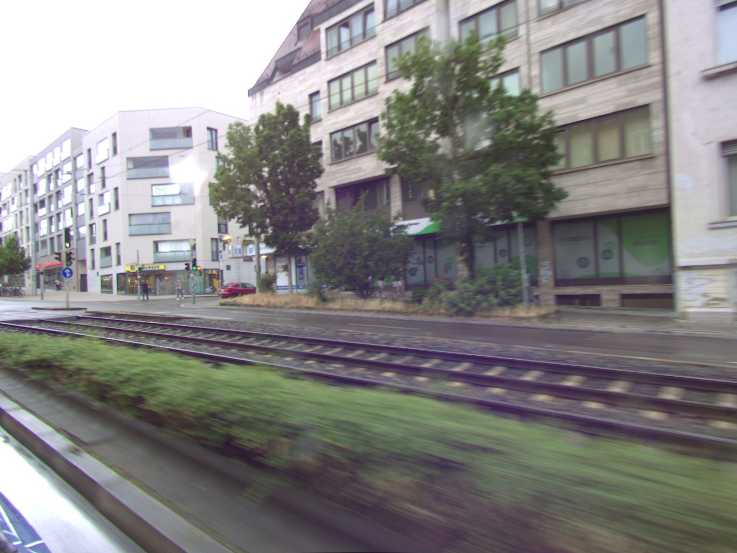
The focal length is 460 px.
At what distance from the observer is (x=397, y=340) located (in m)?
11.0

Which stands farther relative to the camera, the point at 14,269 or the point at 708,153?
the point at 14,269

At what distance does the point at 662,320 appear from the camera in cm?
1413

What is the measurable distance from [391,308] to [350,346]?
847 cm

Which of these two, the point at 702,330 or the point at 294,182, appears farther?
the point at 294,182

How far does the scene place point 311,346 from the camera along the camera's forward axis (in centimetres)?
1125

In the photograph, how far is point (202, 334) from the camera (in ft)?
44.4

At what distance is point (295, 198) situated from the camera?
928 inches

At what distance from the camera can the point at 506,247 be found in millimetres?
21512

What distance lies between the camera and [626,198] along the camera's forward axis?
17.0m

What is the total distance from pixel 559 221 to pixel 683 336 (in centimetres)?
868

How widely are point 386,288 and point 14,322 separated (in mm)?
17197

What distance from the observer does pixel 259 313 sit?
71.8 feet

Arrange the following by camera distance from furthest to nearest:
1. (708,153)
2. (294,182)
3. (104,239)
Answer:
(104,239)
(294,182)
(708,153)

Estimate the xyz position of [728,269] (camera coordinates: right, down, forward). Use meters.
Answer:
(10.13, -0.18, 13.12)

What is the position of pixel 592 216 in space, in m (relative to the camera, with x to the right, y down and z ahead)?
(9.21, -2.40, 19.04)

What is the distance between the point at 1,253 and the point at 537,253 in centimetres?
5433

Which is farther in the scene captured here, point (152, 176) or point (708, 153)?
point (152, 176)

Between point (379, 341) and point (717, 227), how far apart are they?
33.9 feet

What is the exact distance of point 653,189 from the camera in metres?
16.5

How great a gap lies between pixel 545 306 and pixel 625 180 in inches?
218

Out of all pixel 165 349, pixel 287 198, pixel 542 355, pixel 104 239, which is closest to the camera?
pixel 542 355

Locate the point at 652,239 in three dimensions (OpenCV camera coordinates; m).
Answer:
(10.84, -1.37, 17.73)
